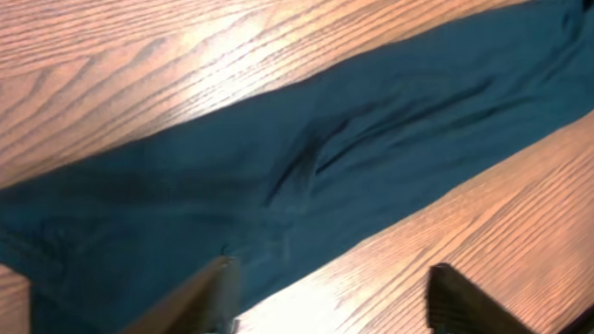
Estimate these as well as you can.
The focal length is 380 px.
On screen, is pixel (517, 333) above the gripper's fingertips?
no
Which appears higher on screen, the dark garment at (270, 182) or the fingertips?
the dark garment at (270, 182)
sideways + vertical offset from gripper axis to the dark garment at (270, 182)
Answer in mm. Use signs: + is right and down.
-58, 110
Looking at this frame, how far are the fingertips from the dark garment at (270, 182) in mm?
251
